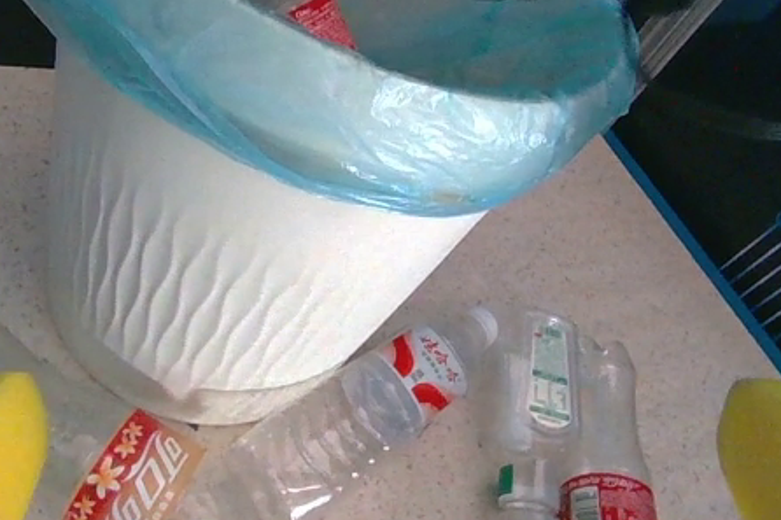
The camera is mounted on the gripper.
> What's the forward offset of the bin at pixel 212,252 from the fingertips along the tool axis?
~17.1 cm
> Would the gripper have to move left or right to meet the bin at pixel 212,252?
left
